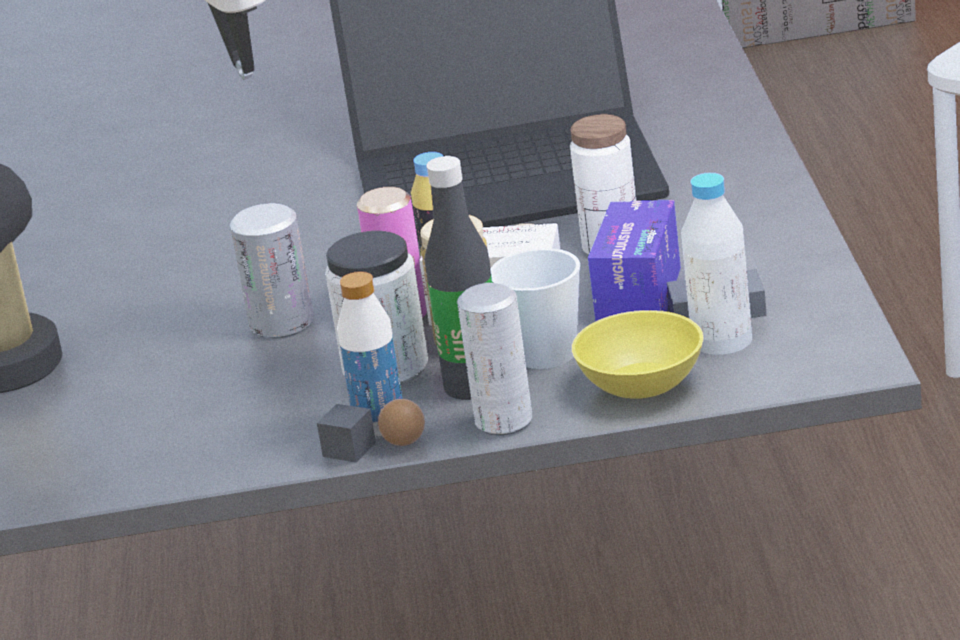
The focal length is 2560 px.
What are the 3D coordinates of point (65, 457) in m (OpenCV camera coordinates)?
(-0.389, 0.129, 2.406)

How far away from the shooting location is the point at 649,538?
328.1 cm

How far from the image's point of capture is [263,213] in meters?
2.54

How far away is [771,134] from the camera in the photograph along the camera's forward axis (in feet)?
9.36

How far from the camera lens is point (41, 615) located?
10.827 ft

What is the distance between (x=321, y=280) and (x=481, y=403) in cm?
39.8

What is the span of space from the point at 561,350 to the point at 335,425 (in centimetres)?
24.7

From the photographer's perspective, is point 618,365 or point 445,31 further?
point 445,31

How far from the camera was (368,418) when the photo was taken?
7.676 ft

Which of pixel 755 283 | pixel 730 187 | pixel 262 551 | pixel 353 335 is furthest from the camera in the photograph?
pixel 262 551

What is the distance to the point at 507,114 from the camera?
2.91 m

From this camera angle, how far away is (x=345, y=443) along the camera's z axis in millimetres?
2325

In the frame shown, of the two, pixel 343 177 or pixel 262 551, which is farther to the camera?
pixel 262 551

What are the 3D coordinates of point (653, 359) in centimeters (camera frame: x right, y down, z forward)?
(16.4, 3.7, 241.7)

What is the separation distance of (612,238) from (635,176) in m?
0.29

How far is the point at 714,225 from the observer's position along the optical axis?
7.768ft

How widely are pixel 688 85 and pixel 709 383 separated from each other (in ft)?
2.33

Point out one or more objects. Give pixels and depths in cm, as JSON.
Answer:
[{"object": "ball", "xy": [401, 422], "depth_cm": 232.0}, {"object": "cup", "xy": [543, 302], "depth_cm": 239.7}]
